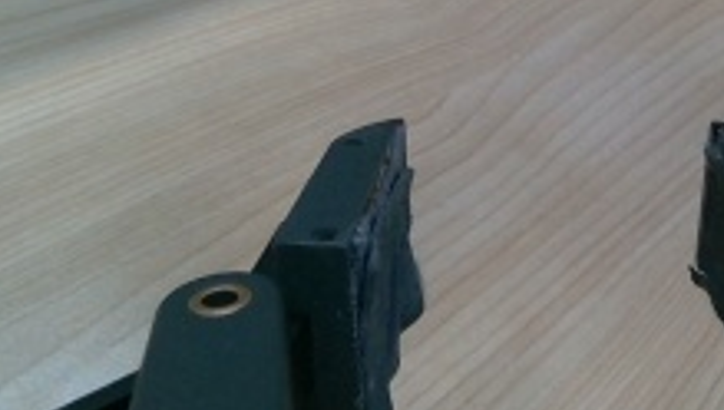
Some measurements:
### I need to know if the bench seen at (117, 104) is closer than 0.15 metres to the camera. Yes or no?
no

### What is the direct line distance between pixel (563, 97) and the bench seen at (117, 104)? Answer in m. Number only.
0.137

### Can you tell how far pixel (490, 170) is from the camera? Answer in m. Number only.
0.215

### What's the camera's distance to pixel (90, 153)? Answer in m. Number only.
0.201

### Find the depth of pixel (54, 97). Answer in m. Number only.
0.209

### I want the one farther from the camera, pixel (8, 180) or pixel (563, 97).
pixel (563, 97)

